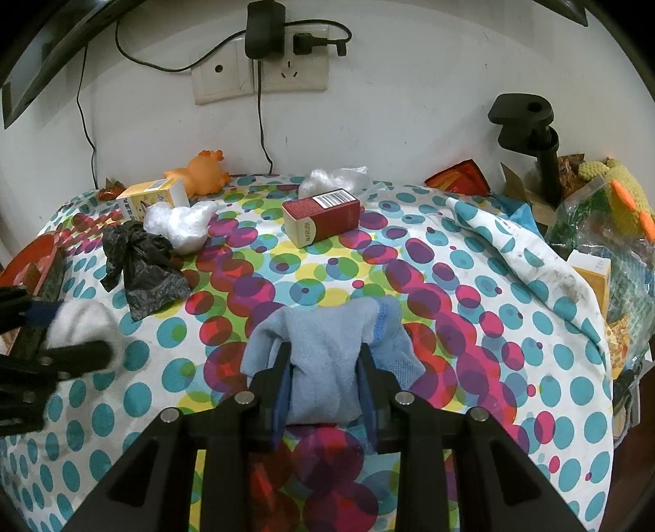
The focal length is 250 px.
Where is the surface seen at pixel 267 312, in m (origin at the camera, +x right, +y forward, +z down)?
(-0.037, 0.163, 0.020)

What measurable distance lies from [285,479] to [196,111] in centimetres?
38.4

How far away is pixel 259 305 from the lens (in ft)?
0.55

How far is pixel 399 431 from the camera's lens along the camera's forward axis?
0.07 meters

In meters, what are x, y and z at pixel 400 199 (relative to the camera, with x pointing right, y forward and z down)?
(0.088, 0.268, -0.095)

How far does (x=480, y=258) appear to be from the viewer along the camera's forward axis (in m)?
0.20

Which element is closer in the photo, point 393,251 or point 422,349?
point 422,349

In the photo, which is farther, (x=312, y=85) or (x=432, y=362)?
(x=312, y=85)

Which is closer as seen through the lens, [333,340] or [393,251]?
[333,340]

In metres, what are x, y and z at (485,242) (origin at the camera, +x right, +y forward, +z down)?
(0.165, 0.216, -0.040)

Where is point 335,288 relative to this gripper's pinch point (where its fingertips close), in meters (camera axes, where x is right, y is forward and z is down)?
(0.008, 0.048, -0.032)

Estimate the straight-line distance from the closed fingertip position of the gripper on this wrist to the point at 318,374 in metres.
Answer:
0.03

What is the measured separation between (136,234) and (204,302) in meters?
0.09

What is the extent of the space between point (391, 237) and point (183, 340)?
187 mm

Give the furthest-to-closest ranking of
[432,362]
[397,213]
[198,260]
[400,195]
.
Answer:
1. [400,195]
2. [397,213]
3. [198,260]
4. [432,362]

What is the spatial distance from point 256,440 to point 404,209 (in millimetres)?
251

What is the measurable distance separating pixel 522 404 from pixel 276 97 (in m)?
0.37

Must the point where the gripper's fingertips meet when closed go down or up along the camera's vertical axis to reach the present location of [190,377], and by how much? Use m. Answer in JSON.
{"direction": "down", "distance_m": 0.021}

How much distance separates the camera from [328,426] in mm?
112

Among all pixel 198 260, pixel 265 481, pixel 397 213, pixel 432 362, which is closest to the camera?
pixel 265 481

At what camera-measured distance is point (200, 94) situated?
8.84 inches

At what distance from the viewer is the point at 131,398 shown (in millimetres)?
113

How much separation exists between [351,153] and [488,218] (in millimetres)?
182

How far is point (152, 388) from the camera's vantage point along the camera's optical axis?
0.394ft

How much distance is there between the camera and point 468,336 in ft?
0.48

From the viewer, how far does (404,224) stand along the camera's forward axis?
0.23m

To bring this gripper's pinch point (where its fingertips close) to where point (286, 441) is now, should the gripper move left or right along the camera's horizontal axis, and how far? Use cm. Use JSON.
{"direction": "left", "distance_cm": 1.9}
